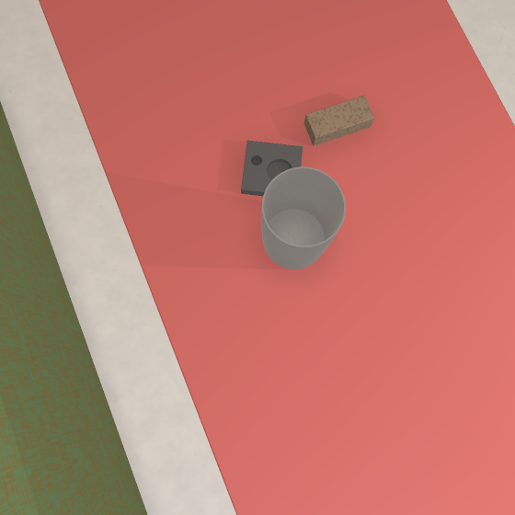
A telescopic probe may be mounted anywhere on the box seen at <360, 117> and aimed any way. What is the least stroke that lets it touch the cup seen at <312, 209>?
9cm
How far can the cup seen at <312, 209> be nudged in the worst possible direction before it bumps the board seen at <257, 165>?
1cm
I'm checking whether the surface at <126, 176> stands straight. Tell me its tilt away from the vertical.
90 deg
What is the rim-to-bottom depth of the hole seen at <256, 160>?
2cm
